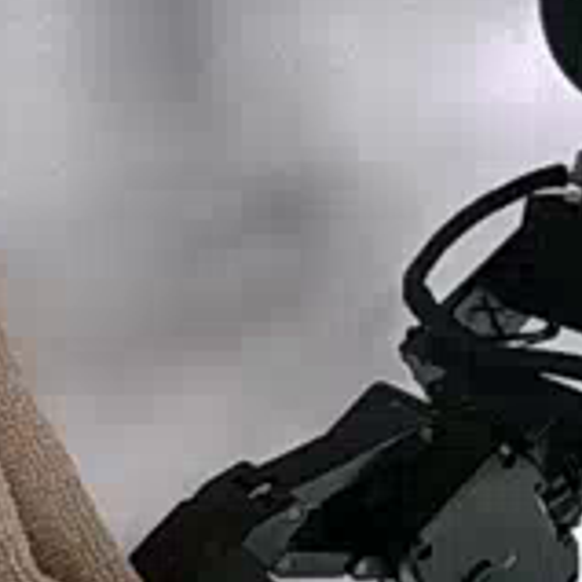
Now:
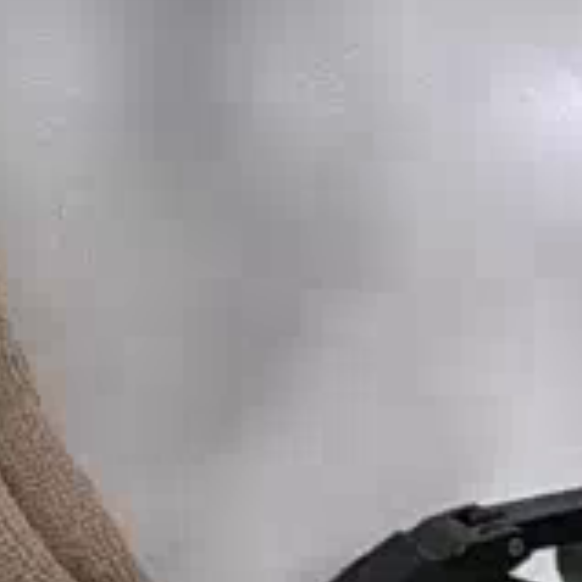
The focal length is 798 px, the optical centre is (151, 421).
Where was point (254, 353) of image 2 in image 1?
[214, 291]
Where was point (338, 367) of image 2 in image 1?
[292, 305]
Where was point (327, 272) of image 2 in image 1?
[280, 216]
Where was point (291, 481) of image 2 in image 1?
[251, 410]
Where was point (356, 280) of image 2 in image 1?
[308, 223]
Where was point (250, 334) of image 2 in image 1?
[210, 274]
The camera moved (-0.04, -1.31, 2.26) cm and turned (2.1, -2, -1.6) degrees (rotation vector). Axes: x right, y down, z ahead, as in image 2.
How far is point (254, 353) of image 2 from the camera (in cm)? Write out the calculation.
In image 1: (214, 291)
Lens distortion: small
With the camera's turn undone = (214, 291) rotated by (-2.1, 2, 1.6) degrees = (245, 323)
Parallax in y = 323 - 353 = -30 px
Pixels from centre = 323 - 421 = -98 px
Depth = (focal length · move down - pixels from centre · move ahead) / parallax = (798 · (-1.31) - (-98) · 2.26) / (-30) = (-1045.38 - (-221.48)) / (-30) = -823.9 / (-30) = 27.5 cm
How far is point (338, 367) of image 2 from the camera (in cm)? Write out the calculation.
In image 1: (292, 305)
Lens distortion: small
With the camera's turn undone = (292, 305) rotated by (-2.1, 2, 1.6) degrees = (323, 338)
Parallax in y = 338 - 367 = -29 px
Pixels from centre = 338 - 421 = -83 px
Depth = (focal length · move down - pixels from centre · move ahead) / parallax = (798 · (-1.31) - (-83) · 2.26) / (-29) = (-1045.38 - (-187.58)) / (-29) = -857.8 / (-29) = 29.6 cm
